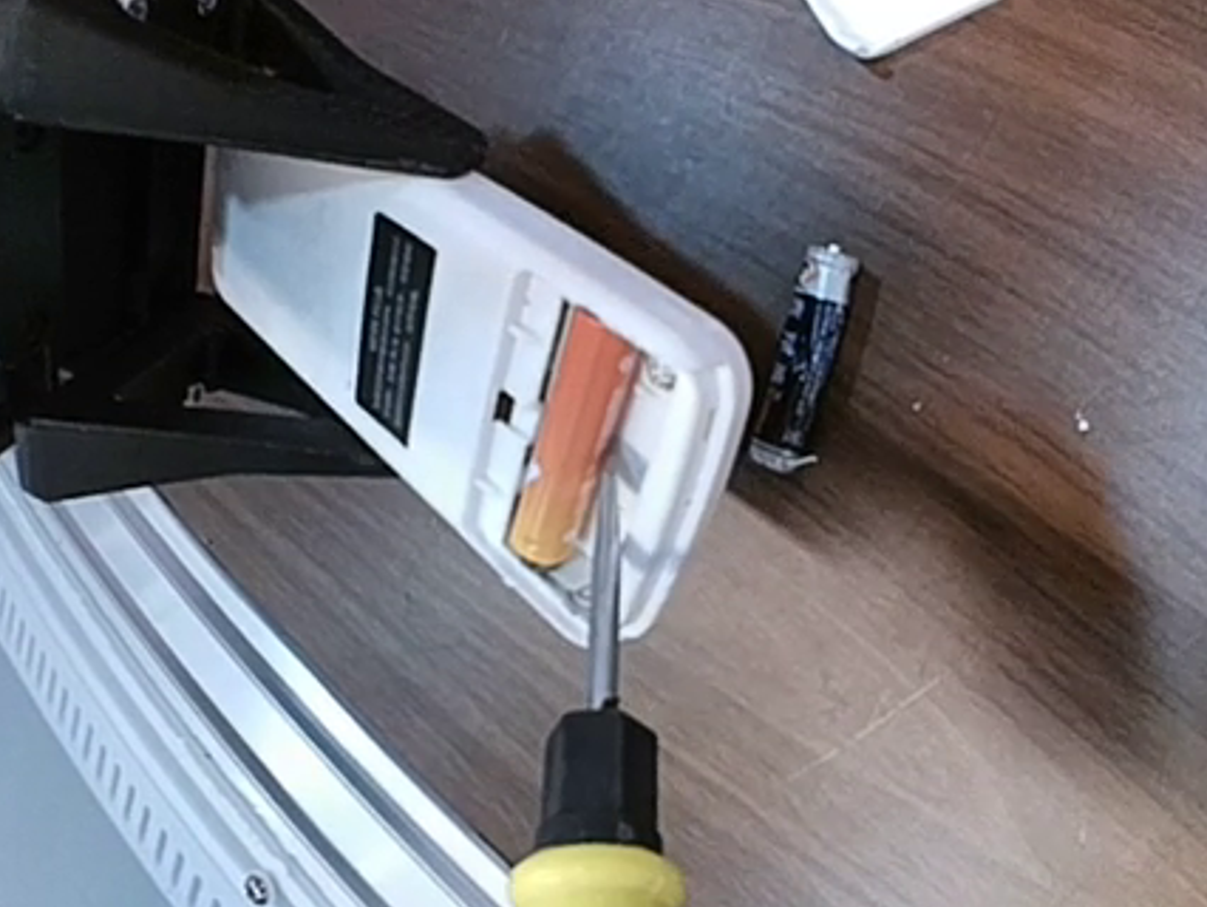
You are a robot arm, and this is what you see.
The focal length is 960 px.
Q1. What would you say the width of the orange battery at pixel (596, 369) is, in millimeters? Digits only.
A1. 10

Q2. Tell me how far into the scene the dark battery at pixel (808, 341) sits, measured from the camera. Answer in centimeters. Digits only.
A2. 16.7

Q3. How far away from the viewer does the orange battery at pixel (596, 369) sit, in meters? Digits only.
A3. 0.127

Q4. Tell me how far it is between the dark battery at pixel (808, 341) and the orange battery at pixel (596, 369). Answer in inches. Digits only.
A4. 2.3

